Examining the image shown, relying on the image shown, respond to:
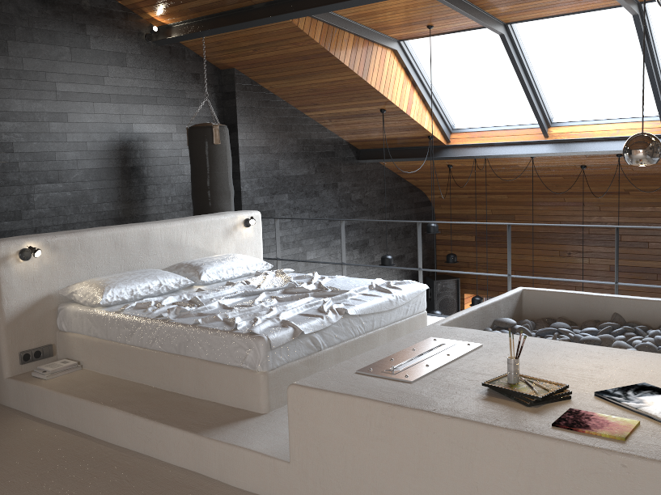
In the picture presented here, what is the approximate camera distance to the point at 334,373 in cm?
332

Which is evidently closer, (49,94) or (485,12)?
(49,94)

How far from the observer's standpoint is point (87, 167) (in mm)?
6867

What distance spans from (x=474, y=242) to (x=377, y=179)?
2.19 meters

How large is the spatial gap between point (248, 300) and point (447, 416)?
2.36 m

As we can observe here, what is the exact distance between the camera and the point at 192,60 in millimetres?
7918

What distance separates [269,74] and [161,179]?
176 centimetres

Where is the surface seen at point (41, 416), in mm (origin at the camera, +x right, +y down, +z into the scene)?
(-1835, 1077, 4511)

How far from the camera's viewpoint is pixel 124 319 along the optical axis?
455cm

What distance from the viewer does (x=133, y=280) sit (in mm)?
5017

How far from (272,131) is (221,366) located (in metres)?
5.15

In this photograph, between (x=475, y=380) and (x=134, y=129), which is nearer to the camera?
(x=475, y=380)

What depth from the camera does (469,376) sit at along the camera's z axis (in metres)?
3.21

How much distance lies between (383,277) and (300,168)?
2.53m

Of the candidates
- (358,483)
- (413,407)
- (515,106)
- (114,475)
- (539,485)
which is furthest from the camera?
(515,106)

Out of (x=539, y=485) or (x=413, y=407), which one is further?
(x=413, y=407)

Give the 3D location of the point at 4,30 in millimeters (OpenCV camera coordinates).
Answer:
(-2814, -1875, 6120)

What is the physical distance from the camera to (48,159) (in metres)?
6.52

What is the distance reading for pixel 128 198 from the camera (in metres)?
7.28

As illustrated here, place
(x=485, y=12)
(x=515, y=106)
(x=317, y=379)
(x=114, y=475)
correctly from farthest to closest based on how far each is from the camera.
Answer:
(x=515, y=106) > (x=485, y=12) > (x=114, y=475) > (x=317, y=379)

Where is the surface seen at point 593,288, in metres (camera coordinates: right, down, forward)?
(3.88, 0.60, 10.70)

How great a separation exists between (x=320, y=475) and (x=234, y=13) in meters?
5.00

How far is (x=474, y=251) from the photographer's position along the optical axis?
11.8 metres
